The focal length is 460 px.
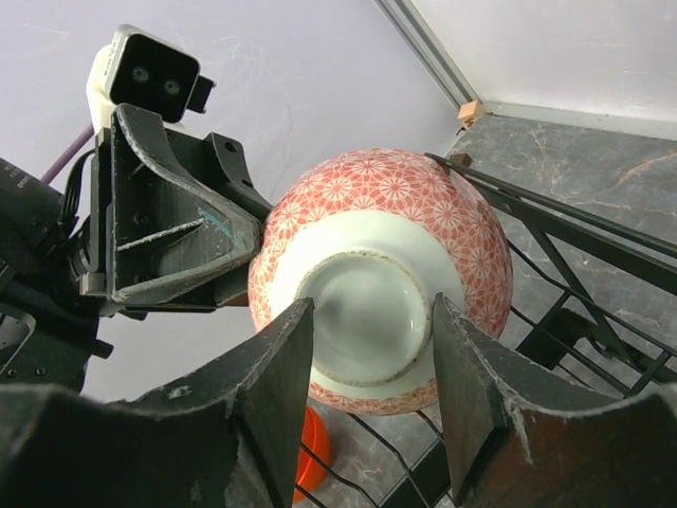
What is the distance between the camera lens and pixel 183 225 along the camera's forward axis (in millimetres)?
205

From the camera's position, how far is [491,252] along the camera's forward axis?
0.17 metres

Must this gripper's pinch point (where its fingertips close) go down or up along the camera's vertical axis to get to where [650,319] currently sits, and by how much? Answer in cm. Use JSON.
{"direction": "down", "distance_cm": 3.5}

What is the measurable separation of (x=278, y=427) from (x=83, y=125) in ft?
1.92

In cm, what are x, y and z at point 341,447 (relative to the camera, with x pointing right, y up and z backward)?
(0.4, -21.6, -51.0)

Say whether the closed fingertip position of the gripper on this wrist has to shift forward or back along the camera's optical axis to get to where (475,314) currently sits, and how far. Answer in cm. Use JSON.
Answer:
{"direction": "forward", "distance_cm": 2.1}

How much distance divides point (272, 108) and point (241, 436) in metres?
0.62

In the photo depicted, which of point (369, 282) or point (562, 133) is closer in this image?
point (369, 282)

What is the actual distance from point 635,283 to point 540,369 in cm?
36.3

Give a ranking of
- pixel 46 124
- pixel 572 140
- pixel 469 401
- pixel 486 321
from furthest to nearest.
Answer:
pixel 46 124, pixel 572 140, pixel 486 321, pixel 469 401

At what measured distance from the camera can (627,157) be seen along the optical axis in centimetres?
44.8

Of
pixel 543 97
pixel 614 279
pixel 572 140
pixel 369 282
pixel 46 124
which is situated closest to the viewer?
pixel 369 282

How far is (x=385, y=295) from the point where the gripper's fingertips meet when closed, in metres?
0.006

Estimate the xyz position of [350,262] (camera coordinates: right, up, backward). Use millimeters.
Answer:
(4, -3, -151)

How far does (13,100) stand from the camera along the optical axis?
53.5 cm

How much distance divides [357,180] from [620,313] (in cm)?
31.5

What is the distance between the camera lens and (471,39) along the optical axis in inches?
23.71

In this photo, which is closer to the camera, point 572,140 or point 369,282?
point 369,282

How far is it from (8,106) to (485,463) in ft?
2.08

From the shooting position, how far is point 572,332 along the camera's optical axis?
0.34 meters

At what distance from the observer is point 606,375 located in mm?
346

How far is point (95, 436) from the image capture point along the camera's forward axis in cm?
4.0

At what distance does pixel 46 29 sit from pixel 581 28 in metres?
0.57

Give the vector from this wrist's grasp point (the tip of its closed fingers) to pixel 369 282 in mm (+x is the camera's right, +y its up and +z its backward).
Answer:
(0, 8, -3)

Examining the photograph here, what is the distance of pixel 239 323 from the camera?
73.5 cm

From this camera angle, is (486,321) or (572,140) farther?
(572,140)

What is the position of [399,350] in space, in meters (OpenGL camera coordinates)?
(0.020, -0.032, -0.151)
